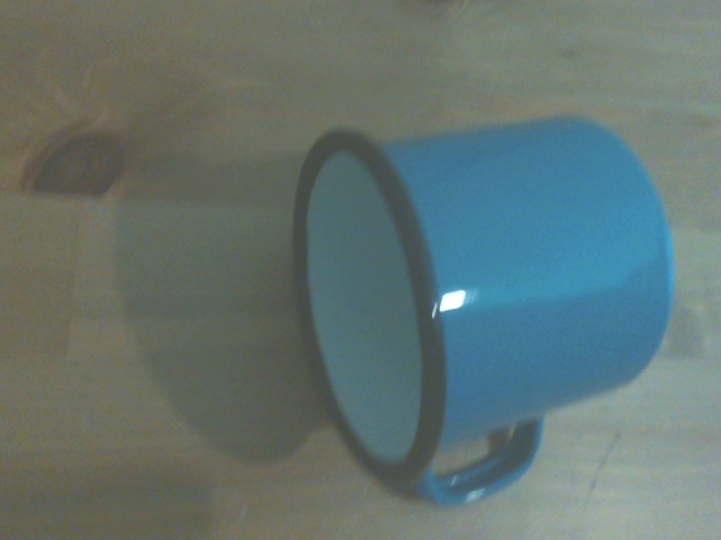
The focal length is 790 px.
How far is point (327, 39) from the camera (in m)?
0.29
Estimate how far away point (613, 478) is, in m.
0.28
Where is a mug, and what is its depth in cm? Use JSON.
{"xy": [486, 273], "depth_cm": 19.2}
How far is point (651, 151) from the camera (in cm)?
31.7
